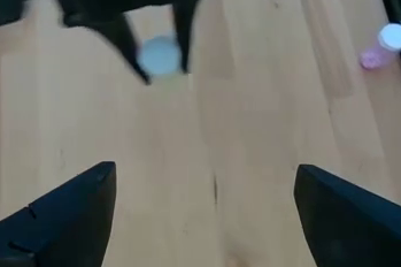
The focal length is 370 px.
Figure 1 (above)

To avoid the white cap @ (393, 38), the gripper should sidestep left.
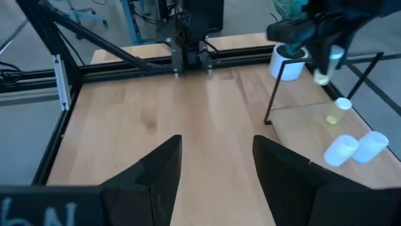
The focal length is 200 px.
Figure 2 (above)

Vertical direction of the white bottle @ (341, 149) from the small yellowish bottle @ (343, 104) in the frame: down
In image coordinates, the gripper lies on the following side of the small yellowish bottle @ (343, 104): left.
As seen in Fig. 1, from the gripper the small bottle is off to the right.
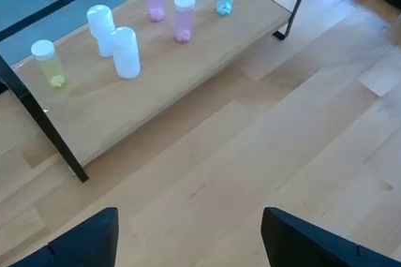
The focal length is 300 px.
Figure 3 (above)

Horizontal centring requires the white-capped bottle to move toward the right.
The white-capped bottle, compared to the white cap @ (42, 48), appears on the right side in the image.
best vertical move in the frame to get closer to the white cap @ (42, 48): up
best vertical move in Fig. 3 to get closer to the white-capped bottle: up
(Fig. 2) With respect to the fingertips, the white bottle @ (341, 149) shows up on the right side of the frame.
